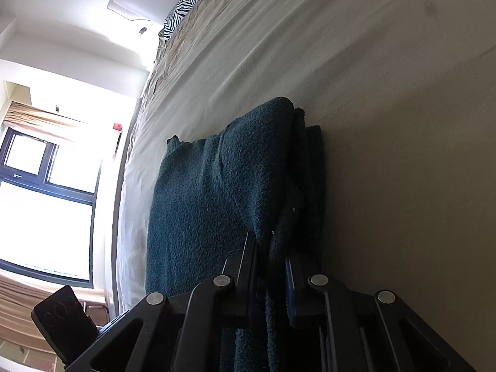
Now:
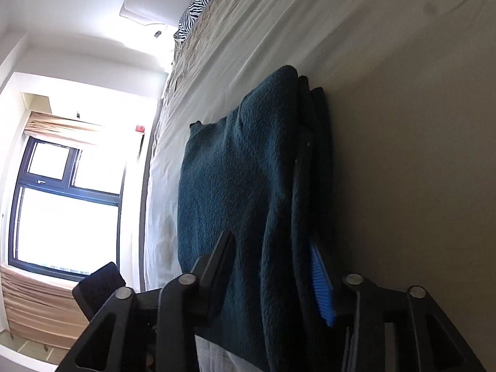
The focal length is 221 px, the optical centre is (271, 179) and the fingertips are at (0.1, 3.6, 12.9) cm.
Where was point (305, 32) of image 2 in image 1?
[306, 50]
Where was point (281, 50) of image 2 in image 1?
[273, 65]
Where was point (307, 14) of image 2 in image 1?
[309, 28]
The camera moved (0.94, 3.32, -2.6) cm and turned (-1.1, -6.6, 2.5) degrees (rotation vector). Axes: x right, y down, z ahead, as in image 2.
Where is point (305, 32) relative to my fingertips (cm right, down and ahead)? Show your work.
In image 1: (306, 50)
Lens distortion: too large to triangulate
Depth by eye: about 21.4 cm
Right of the camera: about 4.0 cm
Down from the camera: about -17.0 cm
From the fingertips = (right, down, depth) - fingertips = (4.0, -17.0, 21.4) - (0.1, 3.6, 12.9) = (3.9, -20.6, 8.5) cm
If I closed now, would that point be between the fingertips? no
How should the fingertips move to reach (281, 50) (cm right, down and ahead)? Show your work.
In image 1: (273, 65)
Lens distortion: too large to triangulate
Depth by eye: about 24.5 cm
Right of the camera: about 1.3 cm
Down from the camera: about -16.3 cm
From the fingertips = (right, down, depth) - fingertips = (1.3, -16.3, 24.5) - (0.1, 3.6, 12.9) = (1.2, -19.9, 11.6) cm
If I closed now, would that point be between the fingertips? no
